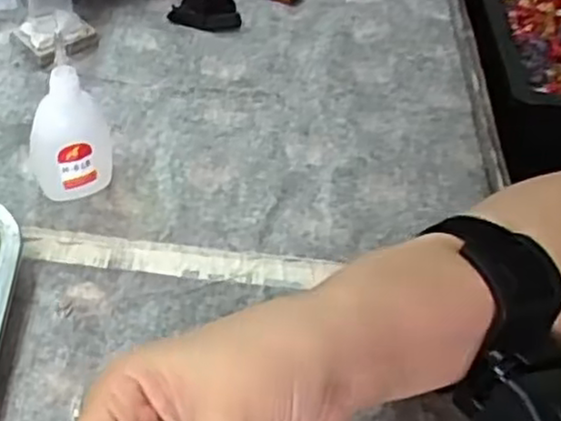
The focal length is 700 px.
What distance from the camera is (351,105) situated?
1.540 ft

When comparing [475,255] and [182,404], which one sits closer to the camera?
[182,404]

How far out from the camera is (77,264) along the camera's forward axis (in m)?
0.359

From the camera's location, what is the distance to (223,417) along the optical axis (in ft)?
0.700

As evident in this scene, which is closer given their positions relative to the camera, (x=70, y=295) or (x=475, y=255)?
(x=475, y=255)

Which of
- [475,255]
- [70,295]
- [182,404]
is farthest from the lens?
[70,295]

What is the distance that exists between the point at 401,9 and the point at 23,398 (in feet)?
1.303

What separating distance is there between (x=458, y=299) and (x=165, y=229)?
159mm

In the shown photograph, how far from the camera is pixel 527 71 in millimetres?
765

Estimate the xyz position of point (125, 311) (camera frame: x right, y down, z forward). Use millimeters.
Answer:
(-77, 50, 342)

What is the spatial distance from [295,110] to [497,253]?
0.191m

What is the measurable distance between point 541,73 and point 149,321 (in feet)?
1.819

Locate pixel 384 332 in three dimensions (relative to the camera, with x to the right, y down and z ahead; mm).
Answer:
(34, 43, 263)

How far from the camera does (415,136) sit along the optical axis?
1.494 feet

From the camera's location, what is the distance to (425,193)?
0.425 meters

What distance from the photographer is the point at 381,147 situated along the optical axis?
1.457 ft

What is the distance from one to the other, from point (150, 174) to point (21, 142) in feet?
0.279

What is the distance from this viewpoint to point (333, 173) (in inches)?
16.73

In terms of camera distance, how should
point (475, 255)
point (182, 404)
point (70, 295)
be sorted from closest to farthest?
1. point (182, 404)
2. point (475, 255)
3. point (70, 295)

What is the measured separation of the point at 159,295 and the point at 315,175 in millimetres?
126

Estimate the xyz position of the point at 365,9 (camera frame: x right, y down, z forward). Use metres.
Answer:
(0.060, -0.150, 0.544)

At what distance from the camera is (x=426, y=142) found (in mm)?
454
